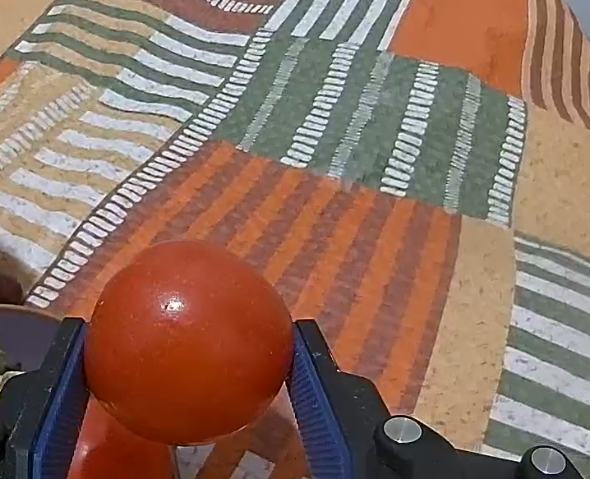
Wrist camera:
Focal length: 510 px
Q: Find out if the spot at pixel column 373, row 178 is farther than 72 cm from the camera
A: No
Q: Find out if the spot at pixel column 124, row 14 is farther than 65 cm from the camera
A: No
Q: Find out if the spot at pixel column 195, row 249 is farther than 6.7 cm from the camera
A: Yes
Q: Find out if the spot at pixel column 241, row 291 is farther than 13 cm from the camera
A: No
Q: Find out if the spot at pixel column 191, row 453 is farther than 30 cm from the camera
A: No
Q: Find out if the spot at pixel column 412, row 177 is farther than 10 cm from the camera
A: Yes
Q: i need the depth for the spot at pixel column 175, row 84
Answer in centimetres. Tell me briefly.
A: The depth is 36.2 cm.
